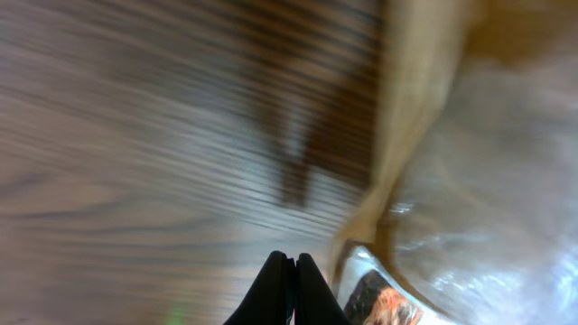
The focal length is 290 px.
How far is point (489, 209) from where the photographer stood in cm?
10.3

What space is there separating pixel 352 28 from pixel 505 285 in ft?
0.439

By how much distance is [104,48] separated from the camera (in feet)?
0.236

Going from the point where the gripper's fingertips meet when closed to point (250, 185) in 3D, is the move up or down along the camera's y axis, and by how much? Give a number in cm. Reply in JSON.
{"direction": "up", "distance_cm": 2.6}

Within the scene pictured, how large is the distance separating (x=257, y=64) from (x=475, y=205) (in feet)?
0.286

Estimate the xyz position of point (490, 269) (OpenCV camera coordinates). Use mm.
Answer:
(85, 45, 123)

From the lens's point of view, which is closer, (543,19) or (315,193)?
(543,19)

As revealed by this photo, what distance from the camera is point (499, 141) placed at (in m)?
0.086

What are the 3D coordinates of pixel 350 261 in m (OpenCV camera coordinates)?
(0.025, 0.041, 0.122)

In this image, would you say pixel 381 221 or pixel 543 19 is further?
pixel 381 221

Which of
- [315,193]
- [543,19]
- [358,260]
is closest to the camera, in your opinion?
[543,19]

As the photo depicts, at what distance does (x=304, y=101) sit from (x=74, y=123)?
2.66 inches

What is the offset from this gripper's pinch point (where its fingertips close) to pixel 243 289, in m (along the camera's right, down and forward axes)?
(-0.021, 0.026, 0.043)

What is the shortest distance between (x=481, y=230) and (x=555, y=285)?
0.187 ft

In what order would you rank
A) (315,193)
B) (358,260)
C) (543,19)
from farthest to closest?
(358,260) → (315,193) → (543,19)

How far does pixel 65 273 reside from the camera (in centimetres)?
13.4

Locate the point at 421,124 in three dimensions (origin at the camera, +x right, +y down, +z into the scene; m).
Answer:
(0.037, -0.011, 0.083)

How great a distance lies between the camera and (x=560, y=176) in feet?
0.304

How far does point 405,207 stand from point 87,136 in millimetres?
106

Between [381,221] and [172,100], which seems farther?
[381,221]

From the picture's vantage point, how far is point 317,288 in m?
0.069

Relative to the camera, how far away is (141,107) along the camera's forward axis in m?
0.082

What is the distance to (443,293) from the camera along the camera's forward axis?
134 millimetres

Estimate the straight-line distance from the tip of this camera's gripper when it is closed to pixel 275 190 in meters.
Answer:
0.025

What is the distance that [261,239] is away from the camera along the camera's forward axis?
116 mm

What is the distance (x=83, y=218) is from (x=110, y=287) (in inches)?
1.98

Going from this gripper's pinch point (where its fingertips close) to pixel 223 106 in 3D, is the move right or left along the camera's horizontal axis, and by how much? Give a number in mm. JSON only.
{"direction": "left", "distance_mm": 17}
